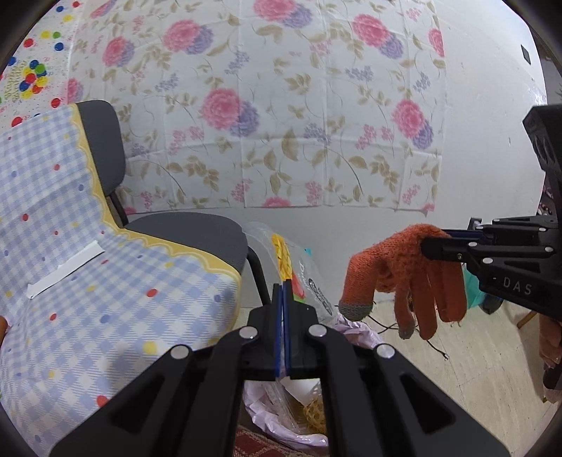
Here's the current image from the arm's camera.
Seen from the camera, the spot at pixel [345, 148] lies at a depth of 20.0in.
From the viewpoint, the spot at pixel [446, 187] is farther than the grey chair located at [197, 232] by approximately 7.8in.
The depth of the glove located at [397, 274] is 6.0in.
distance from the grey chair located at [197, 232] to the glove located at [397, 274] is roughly 12.0in
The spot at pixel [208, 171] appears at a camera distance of 21.3in.
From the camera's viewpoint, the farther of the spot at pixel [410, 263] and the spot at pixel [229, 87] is the spot at pixel [229, 87].
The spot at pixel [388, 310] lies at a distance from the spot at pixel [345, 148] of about 25.0in.
